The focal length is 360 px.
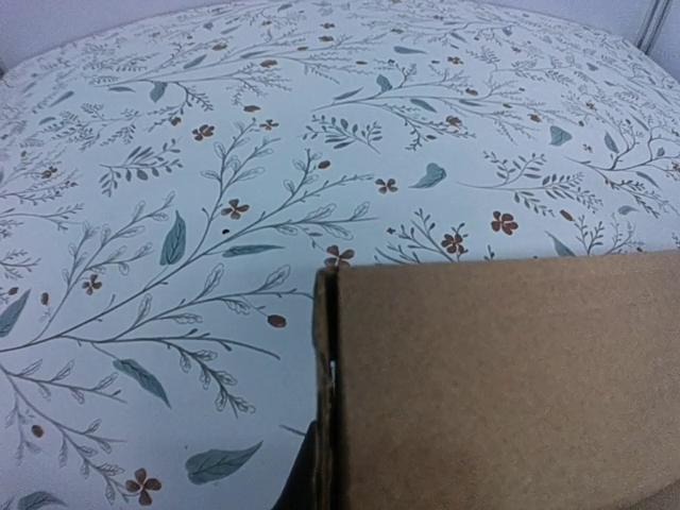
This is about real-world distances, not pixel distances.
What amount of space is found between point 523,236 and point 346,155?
0.112 meters

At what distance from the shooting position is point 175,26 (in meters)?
0.363

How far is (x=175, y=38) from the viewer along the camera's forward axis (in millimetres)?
336

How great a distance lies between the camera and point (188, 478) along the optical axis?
0.111 meters

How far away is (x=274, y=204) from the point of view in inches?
7.42

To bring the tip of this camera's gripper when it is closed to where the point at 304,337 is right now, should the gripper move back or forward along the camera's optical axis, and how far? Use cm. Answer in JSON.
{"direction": "forward", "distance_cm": 5.5}

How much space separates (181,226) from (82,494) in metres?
0.140

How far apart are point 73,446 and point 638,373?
0.616 feet

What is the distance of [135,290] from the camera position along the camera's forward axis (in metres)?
0.157

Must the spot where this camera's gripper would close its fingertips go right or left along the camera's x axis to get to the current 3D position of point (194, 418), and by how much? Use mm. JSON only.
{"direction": "left", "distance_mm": 56}

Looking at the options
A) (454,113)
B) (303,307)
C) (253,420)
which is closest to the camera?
(253,420)

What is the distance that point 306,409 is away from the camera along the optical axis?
12.9 cm

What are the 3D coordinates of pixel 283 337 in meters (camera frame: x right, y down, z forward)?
(-0.022, 0.036, 0.147)

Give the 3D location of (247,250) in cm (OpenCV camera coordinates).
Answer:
(-4.3, 0.0, 17.2)

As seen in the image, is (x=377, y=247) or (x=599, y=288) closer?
(x=599, y=288)

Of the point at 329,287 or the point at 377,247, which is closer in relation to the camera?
the point at 329,287

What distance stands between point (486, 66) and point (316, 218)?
0.248 metres

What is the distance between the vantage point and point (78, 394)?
4.93 inches

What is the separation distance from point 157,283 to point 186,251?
22 mm

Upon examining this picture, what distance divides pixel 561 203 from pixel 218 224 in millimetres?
202

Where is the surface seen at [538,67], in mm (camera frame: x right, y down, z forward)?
(213, -193, 311)

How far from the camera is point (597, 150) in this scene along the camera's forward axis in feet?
0.757

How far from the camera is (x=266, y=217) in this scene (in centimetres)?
18.4

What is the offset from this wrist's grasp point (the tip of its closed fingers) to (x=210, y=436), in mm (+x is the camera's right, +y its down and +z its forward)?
(-49, 19, 29)

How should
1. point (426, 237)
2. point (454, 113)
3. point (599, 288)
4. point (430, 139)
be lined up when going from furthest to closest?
point (454, 113), point (430, 139), point (426, 237), point (599, 288)

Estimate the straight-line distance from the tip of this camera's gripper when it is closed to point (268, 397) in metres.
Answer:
0.048
